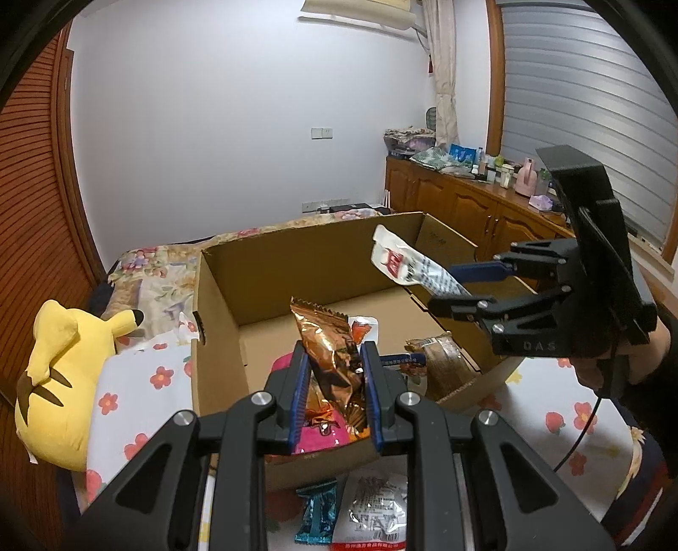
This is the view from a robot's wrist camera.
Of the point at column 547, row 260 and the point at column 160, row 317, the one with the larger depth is the point at column 160, row 317.
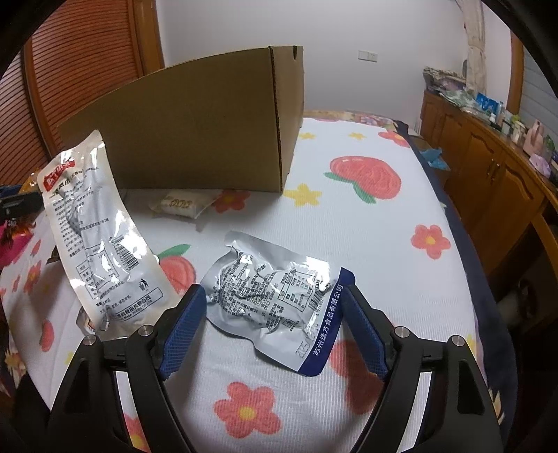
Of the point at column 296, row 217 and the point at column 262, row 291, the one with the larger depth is the point at column 296, row 217.
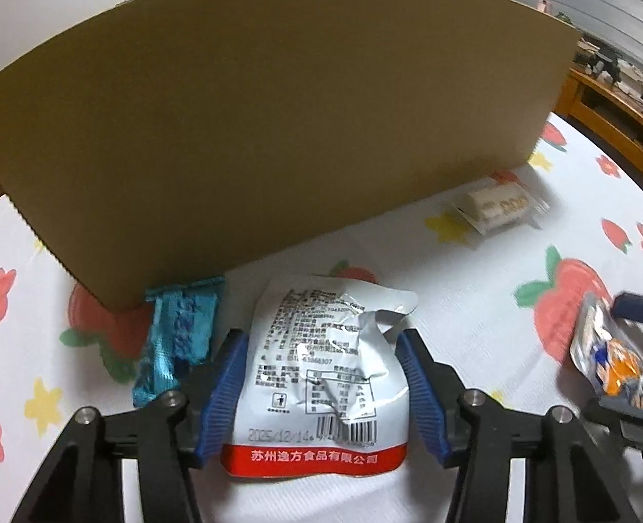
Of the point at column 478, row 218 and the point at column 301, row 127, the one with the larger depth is the point at column 478, row 218.
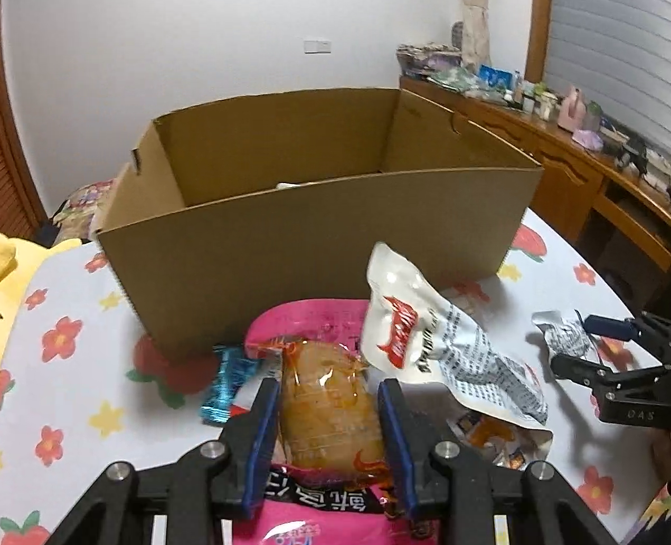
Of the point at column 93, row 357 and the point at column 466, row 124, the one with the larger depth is the point at column 466, row 124.
